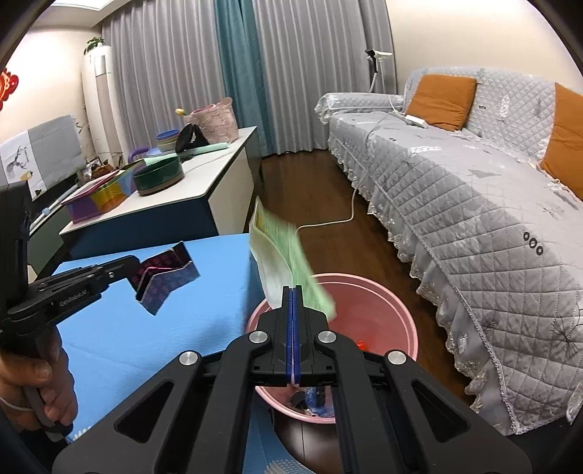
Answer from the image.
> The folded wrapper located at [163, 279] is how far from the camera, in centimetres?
19.7
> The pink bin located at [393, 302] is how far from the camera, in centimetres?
31.6
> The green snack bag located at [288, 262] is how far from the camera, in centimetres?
14.7
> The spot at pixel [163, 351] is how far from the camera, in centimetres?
24.2
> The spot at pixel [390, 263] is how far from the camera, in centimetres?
76.4
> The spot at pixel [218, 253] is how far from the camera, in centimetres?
41.0
